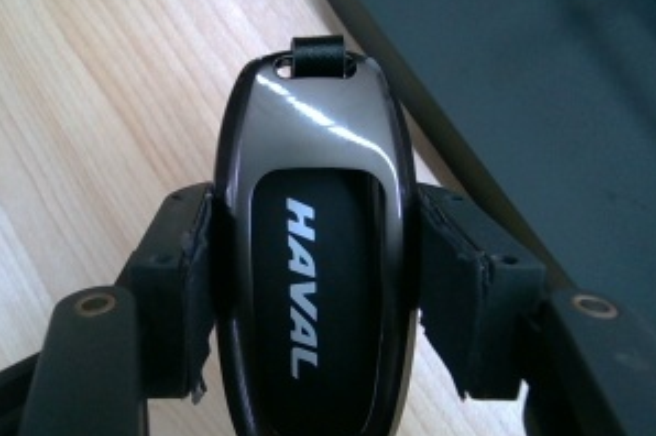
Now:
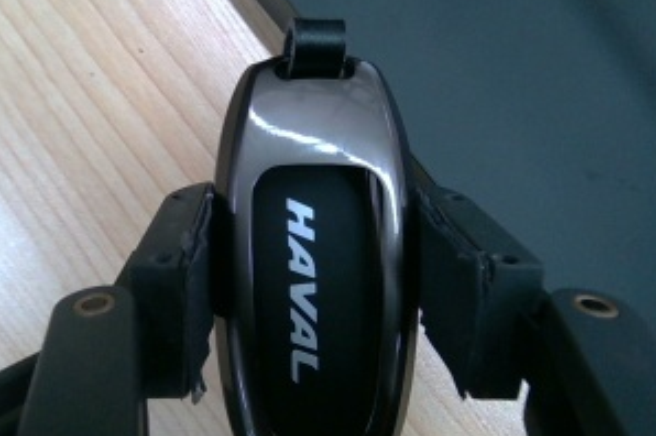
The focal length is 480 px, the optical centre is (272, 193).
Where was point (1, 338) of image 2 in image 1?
hidden
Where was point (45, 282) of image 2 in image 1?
hidden
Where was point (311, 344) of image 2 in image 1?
moved
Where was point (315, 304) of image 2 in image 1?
moved
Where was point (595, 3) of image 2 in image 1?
[616, 68]
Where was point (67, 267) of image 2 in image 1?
hidden
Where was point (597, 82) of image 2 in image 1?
[617, 127]
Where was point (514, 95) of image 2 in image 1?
[553, 133]
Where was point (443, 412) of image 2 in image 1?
hidden
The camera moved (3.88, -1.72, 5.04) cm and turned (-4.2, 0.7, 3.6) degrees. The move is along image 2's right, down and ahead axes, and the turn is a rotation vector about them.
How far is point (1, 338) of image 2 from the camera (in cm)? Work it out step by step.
Same point in image 1: hidden, so can't triangulate
Estimated depth: about 15.9 cm
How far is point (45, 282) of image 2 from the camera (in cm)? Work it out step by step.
Same point in image 1: hidden, so can't triangulate
Estimated depth: about 15.9 cm
